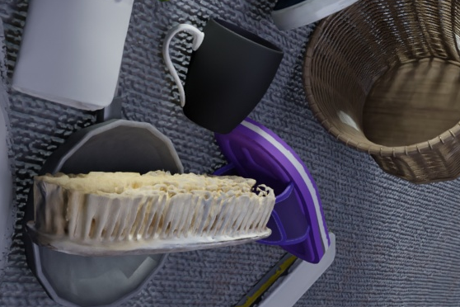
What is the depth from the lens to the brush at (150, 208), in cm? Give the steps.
Edges: (33, 212), (270, 212)
True size across the view ~ 20.7 cm
Size in pixels = 270 - 33 = 237 px
Focal length ~ 760 px
Depth = focal length * true size / size in pixels = 760 * 20.7 / 237 = 66.4 cm
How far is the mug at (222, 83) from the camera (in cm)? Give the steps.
Edges: (163, 40), (266, 91)
True size across the view ~ 11.5 cm
Size in pixels = sqrt((266 - 163)**2 + (91 - 40)**2) = 115 px
Depth = focal length * true size / size in pixels = 760 * 11.5 / 115 = 76.0 cm
